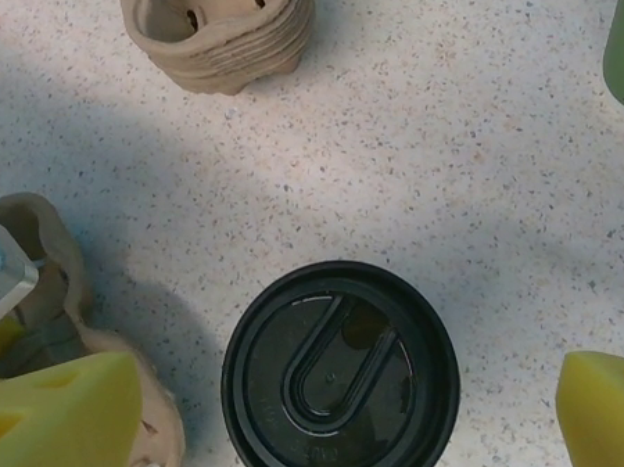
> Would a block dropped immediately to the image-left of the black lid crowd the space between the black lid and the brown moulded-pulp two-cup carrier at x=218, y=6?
Yes.
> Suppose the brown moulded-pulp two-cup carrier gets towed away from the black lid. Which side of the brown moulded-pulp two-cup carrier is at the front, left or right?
Left.
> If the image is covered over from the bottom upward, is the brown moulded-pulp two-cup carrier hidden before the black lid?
No.
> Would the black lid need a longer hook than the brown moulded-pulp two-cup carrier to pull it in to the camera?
No.
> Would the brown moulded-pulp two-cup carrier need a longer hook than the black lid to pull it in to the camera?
Yes.
